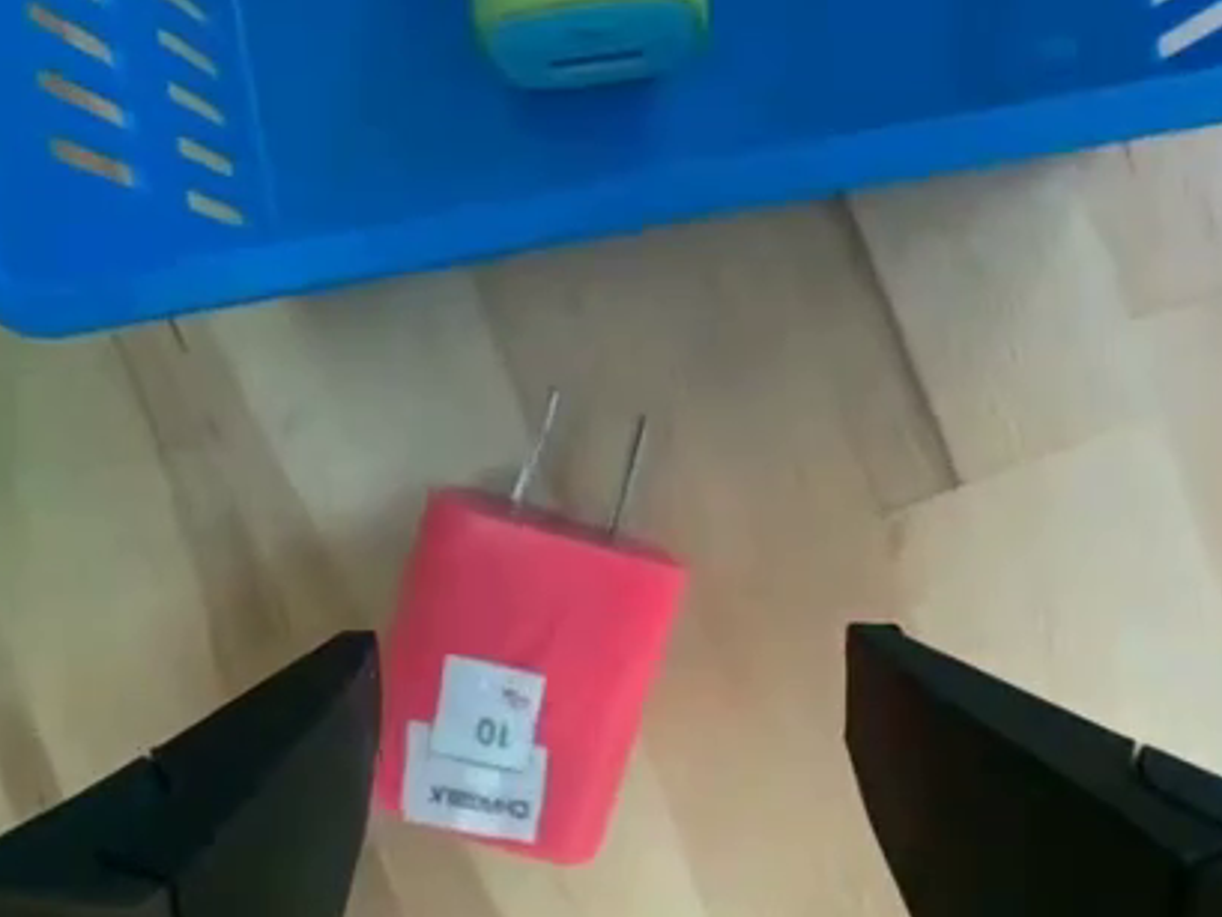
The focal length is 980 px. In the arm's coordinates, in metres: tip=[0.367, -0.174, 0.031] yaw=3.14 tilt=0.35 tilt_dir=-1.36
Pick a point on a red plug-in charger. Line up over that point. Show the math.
Red plug-in charger: at (530, 718)
Where the gripper would land: (635, 666)
Error right in the picture ~ -0.012 m
Error up in the picture ~ -0.006 m
Picture right, in the arm's axes = (cos(yaw), sin(yaw)) = (cos(3.14), sin(3.14)) = (-1.000, 0.002)
Picture up, in the arm's axes = (-sin(yaw), cos(yaw)) = (-0.002, -1.000)
Move = error right * picture right + error up * picture up = -0.012 * (-1.000, 0.002) + (-0.006) * (-0.002, -1.000) = (0.012, 0.006) m
Goal = tip + move = (0.367, -0.174) + (0.012, 0.006) = (0.379, -0.168) m
Length of the move = sqrt(0.012**2 + 0.006**2) = 0.013 m
Lined up before the move (within 0.02 m)? 0.013 < 0.02, so yes
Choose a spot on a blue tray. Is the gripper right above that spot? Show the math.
Blue tray: at (578, 192)
Where the gripper would land: (635, 666)
Error right in the picture ~ -0.005 m
Error up in the picture ~ 0.048 m
Picture right, in the arm's axes = (cos(yaw), sin(yaw)) = (cos(3.14), sin(3.14)) = (-1.000, 0.002)
Picture up, in the arm's axes = (-sin(yaw), cos(yaw)) = (-0.002, -1.000)
Move = error right * picture right + error up * picture up = -0.005 * (-1.000, 0.002) + 0.048 * (-0.002, -1.000) = (0.005, -0.048) m
Goal = tip + move = (0.367, -0.174) + (0.005, -0.048) = (0.372, -0.222) m
Length of the move = sqrt(0.005**2 + (-0.048)**2) = 0.048 m
Lined up (within 0.02 m)? 0.048 >= 0.02, so no
